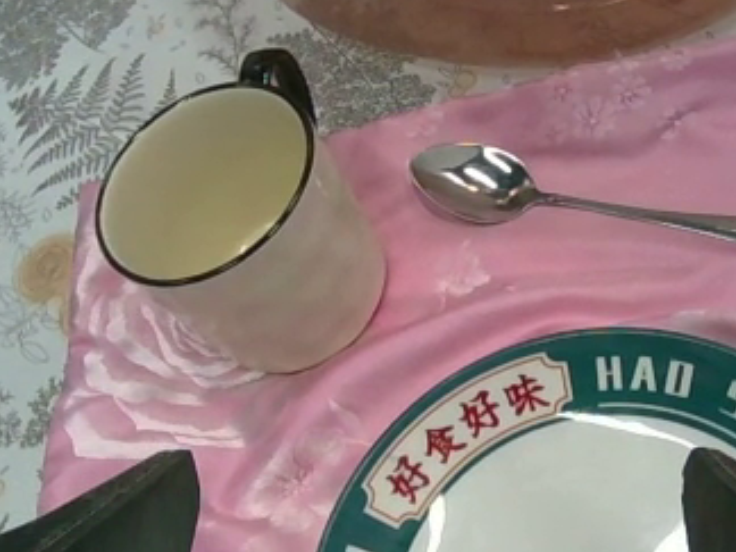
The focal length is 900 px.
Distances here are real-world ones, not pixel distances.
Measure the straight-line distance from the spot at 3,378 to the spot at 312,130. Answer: I'd say 21.8 cm.
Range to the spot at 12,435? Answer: Estimated at 42.0 cm.
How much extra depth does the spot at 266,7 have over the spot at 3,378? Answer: Just about 7.2 cm.
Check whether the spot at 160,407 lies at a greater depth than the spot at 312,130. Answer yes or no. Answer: yes
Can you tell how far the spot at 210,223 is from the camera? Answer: The spot at 210,223 sits about 34.0 cm away.
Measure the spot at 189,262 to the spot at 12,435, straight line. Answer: 15.7 cm
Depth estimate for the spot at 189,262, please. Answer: 32.8 cm.
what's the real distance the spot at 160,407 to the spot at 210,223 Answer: It's about 8.8 cm.
